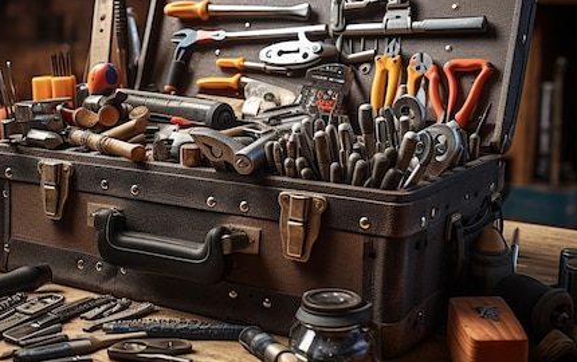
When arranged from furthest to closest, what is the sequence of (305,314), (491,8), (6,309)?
(491,8)
(6,309)
(305,314)

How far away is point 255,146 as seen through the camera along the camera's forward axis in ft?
4.31

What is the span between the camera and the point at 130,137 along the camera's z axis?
150 centimetres

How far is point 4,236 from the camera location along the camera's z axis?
61.8 inches

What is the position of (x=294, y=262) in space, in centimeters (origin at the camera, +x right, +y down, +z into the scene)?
(1, 12, 130)

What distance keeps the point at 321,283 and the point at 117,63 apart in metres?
0.77

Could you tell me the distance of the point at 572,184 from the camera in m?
3.50

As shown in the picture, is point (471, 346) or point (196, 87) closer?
point (471, 346)

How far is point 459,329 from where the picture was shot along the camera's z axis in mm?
1214

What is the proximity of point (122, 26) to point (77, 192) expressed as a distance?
0.49 metres

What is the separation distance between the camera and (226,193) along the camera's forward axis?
1337 mm

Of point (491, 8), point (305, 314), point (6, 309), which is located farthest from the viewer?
point (491, 8)

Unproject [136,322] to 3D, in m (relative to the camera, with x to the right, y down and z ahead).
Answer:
(-0.22, 0.21, 1.34)

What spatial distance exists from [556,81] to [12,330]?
2.58m

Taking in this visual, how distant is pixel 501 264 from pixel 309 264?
1.00 ft

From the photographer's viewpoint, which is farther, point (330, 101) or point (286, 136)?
point (330, 101)

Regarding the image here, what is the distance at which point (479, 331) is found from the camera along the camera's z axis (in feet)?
3.88

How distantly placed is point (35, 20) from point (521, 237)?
9.73ft

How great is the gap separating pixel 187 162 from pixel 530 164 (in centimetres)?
231

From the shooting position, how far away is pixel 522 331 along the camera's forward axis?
1186mm

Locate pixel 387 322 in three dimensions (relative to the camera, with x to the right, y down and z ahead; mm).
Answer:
(132, 190, 1237)

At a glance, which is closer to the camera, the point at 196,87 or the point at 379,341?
the point at 379,341

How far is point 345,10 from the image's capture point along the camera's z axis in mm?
1731
